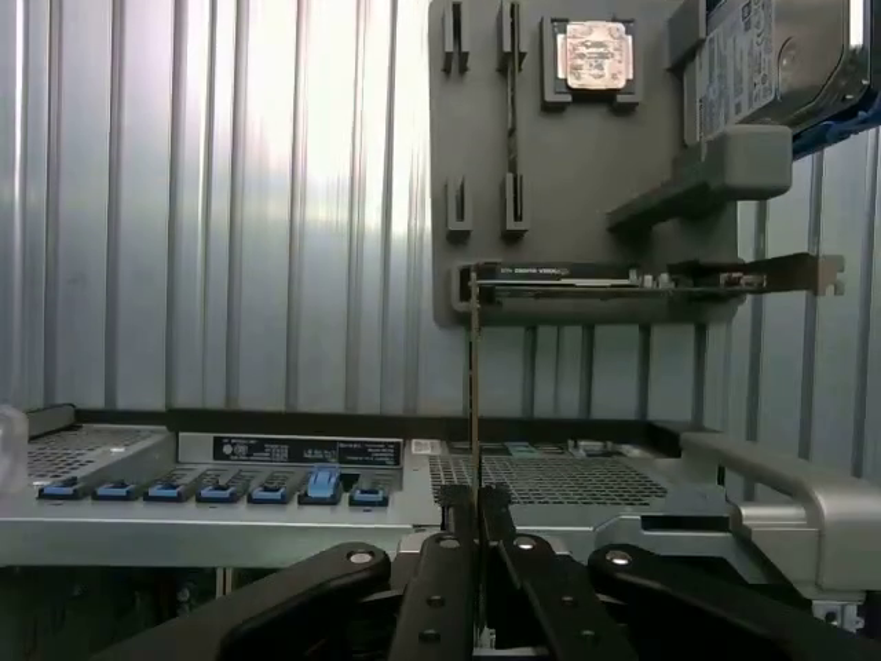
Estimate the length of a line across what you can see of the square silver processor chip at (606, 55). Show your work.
True span ~ 4.2 cm
Edges: (566, 55), (631, 55)
Apparent span = 631 - 566 = 65 px
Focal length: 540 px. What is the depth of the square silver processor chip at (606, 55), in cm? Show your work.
Depth = focal length * true span / apparent span = 540 * 4.2 / 65 = 34.9 cm
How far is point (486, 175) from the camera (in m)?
0.35
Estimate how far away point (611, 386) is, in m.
0.37
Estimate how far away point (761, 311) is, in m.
0.37
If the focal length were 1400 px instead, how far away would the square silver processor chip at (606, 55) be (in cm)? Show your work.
Depth = focal length * true span / apparent span = 1400 * 4.2 / 65 = 90.5 cm
